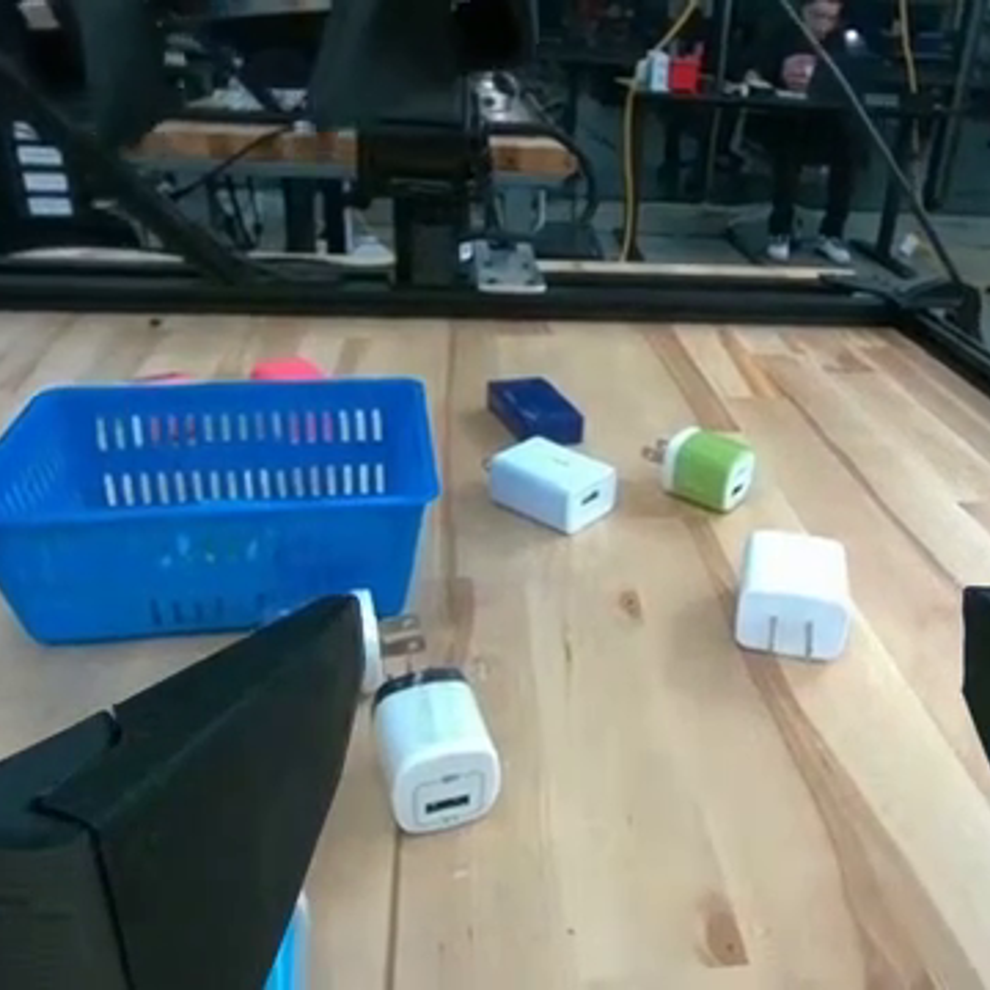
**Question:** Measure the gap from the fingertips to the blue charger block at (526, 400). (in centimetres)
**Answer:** 38.9 cm

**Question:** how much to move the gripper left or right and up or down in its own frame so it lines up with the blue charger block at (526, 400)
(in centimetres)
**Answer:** 5.1 cm to the left and 7.2 cm down

